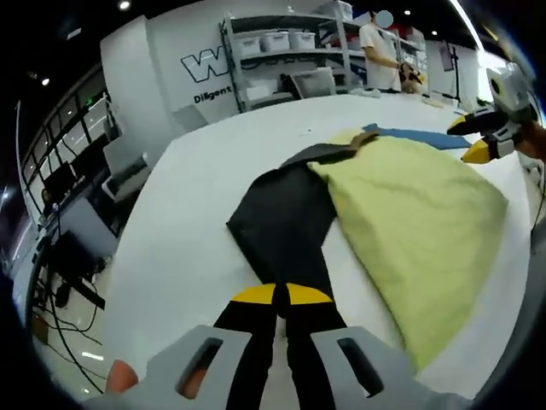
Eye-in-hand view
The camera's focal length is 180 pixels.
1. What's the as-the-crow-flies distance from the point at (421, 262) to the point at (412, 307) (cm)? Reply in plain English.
Between the point at (421, 262) and the point at (412, 307), the distance is 4.9 cm.
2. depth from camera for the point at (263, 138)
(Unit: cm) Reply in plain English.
From the viewpoint of this photo, the point at (263, 138) is 46.1 cm away.
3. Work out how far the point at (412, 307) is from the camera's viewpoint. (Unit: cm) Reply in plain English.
The camera sees the point at (412, 307) at a depth of 9.9 cm.
